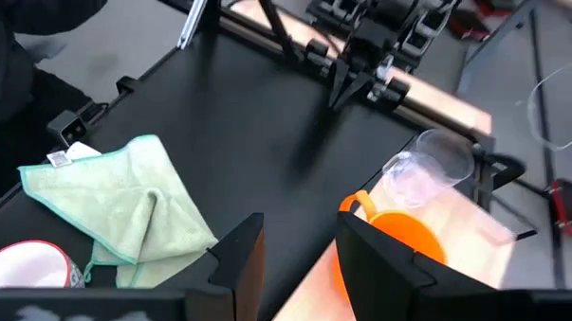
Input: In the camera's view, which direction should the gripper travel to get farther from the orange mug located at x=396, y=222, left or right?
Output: left
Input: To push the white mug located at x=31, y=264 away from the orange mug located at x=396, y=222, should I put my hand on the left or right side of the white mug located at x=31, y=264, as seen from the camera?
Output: right
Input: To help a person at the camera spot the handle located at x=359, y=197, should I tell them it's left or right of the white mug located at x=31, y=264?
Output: right
